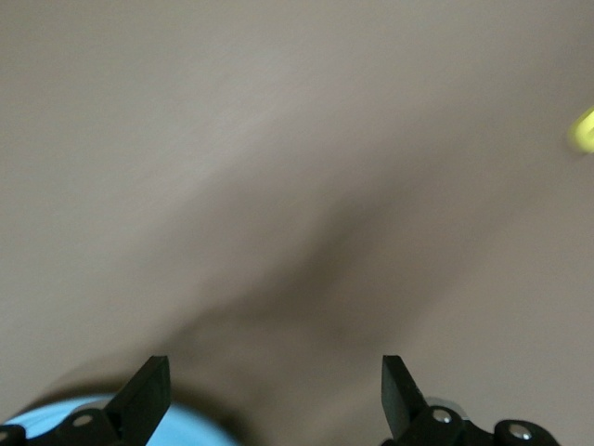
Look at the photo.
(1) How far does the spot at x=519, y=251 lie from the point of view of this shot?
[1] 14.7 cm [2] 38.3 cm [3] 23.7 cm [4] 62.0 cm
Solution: 3
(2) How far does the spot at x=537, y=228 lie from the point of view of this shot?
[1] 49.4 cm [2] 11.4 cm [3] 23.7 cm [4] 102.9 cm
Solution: 3
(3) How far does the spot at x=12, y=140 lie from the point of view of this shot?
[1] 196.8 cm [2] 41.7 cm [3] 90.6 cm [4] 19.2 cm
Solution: 4
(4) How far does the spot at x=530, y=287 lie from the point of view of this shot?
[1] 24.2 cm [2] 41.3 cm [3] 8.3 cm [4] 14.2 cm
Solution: 1
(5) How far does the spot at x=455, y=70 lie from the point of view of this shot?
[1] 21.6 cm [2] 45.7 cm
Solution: 1
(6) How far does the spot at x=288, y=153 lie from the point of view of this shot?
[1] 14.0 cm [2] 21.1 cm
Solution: 2
